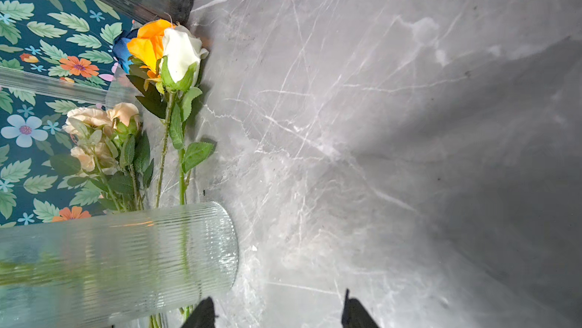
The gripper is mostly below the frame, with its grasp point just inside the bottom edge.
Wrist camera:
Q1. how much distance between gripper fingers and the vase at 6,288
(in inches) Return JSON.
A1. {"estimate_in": 7}

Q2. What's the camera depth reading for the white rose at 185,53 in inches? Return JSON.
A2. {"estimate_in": 10}

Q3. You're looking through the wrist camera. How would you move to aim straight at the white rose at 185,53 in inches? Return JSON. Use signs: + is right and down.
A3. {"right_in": -4, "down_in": -3}

